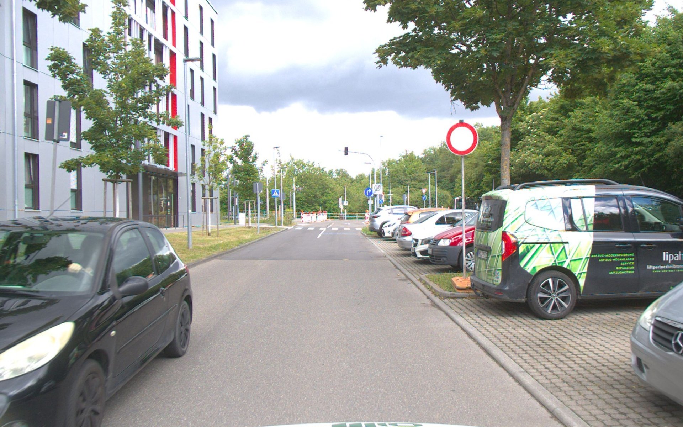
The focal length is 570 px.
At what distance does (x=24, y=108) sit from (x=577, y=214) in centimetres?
2259

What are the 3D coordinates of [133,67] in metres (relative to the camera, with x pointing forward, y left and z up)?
(16.56, 6.15, 3.91)

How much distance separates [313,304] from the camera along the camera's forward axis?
9674 mm

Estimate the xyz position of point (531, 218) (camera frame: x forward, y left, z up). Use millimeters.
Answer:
(7983, -2560, -111)

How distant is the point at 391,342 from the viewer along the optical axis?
6.94 meters

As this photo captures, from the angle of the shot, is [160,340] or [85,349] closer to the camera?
[85,349]

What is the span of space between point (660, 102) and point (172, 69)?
15.5m

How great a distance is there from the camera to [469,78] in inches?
488

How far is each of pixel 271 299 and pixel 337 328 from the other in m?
2.79

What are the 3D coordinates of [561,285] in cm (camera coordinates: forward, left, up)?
(794, -296, -99)

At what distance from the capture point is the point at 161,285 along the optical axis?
4.75m

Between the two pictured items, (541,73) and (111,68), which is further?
(111,68)

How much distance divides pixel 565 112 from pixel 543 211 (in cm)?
2255

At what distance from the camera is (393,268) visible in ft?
51.3

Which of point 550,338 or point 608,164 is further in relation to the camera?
point 608,164

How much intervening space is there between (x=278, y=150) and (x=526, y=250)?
50.1m

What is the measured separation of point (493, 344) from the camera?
6672mm

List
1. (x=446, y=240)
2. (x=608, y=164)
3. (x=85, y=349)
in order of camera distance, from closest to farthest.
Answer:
1. (x=85, y=349)
2. (x=446, y=240)
3. (x=608, y=164)

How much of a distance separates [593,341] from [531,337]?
678mm

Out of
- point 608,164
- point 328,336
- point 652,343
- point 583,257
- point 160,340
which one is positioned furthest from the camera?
point 608,164

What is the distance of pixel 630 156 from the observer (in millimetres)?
20336

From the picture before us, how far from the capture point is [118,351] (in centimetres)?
409

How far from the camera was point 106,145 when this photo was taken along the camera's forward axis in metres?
15.7
